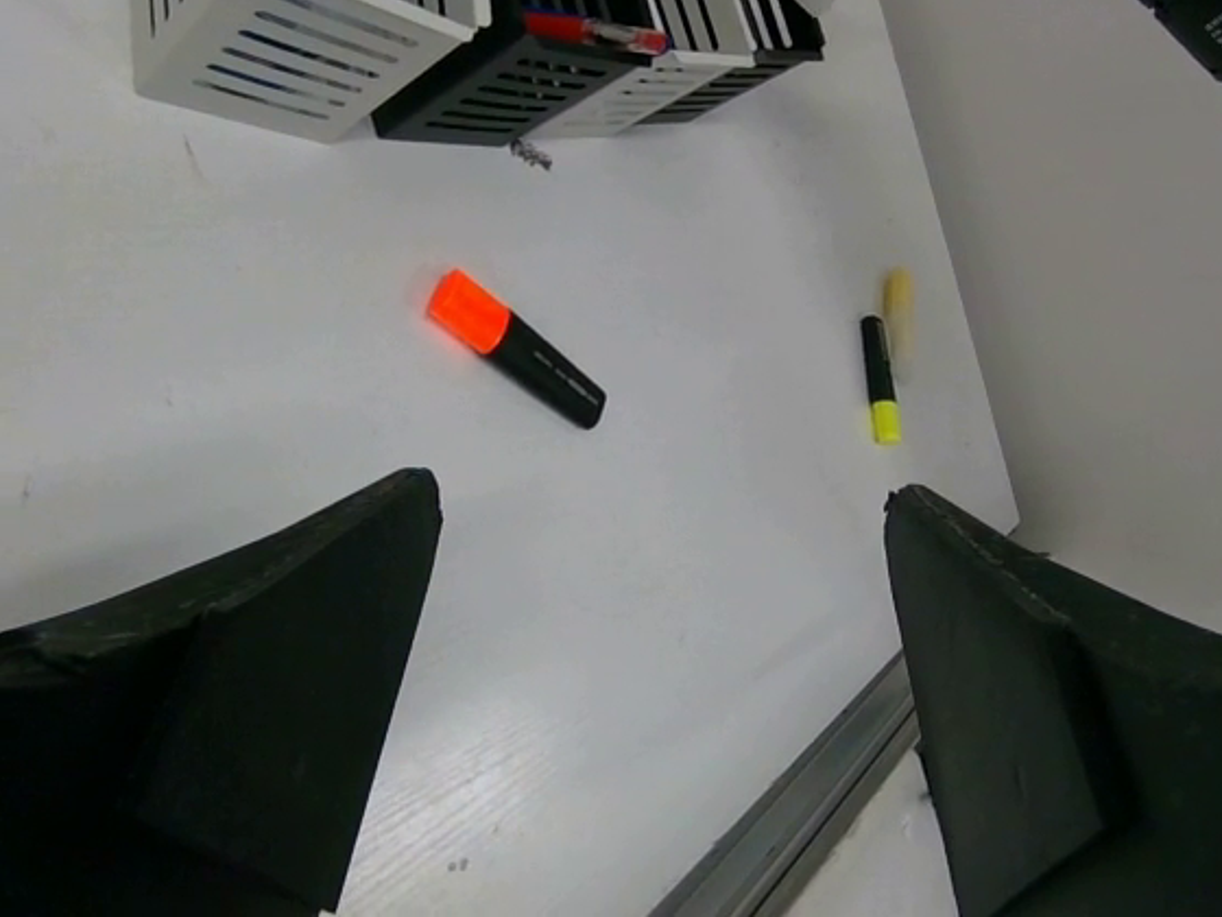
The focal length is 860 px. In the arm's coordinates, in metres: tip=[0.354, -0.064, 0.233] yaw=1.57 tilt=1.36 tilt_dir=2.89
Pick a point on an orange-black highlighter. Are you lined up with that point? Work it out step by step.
Orange-black highlighter: pixel (465, 311)
Where the gripper would land if it went straight down: (180, 599)
Gap right in the picture: about 0.085 m
Gap up in the picture: about 0.136 m
Picture right, in the arm's axes = (cos(yaw), sin(yaw)) = (cos(1.57), sin(1.57)) = (0.001, 1.000)
Picture up, in the arm's axes = (-sin(yaw), cos(yaw)) = (-1.000, 0.001)
Move = gap right * picture right + gap up * picture up = 0.085 * (0.001, 1.000) + 0.136 * (-1.000, 0.001) = (-0.136, 0.085) m
Goal = tip + move = (0.354, -0.064) + (-0.136, 0.085) = (0.218, 0.021) m
Distance to move = sqrt((-0.136)^2 + 0.085^2) = 0.160 m
Lined up (within 0.02 m)? 0.160 >= 0.02, so no
